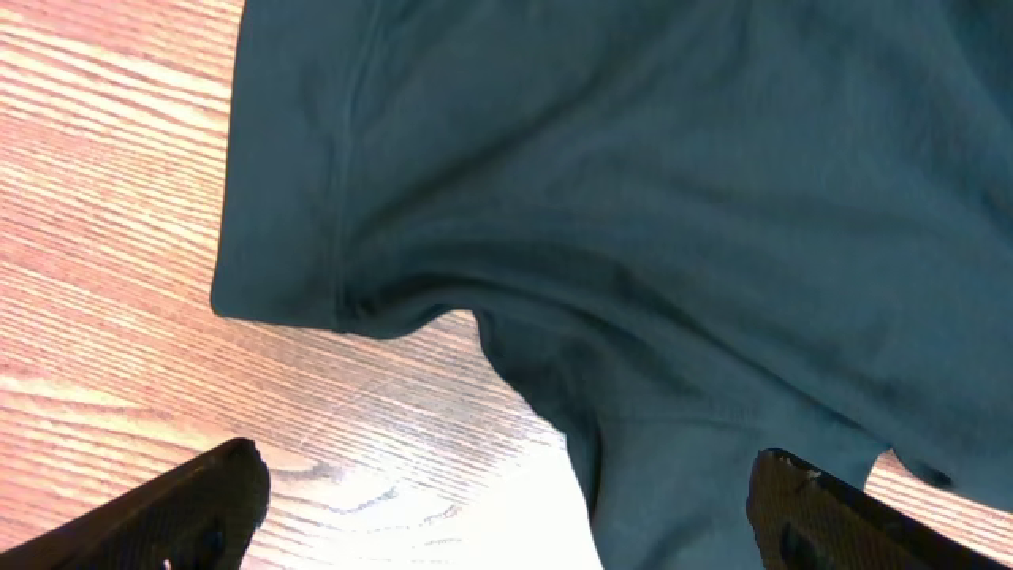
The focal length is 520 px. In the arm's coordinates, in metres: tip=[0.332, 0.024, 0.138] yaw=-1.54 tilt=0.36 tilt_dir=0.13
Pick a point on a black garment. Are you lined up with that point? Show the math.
Black garment: pixel (690, 182)
Spot straight below the gripper: (517, 328)
Gap right in the image ≈ 0.076 m
Gap up in the image ≈ 0.068 m
Image right, in the arm's axes = (cos(yaw), sin(yaw)) = (cos(-1.54), sin(-1.54)) = (0.031, -1.000)
Image up, in the arm's axes = (-sin(yaw), cos(yaw)) = (1.000, 0.031)
Move = gap right × image right + gap up × image up = 0.076 × (0.031, -1.000) + 0.068 × (1.000, 0.031) = (0.070, -0.074) m
Goal = tip + move = (0.332, 0.024) + (0.070, -0.074) = (0.402, -0.050) m
Length of the move = √(0.070² + (-0.074)²) = 0.102 m
Lined up (within 0.02 m)? 0.102 ≥ 0.02, so no
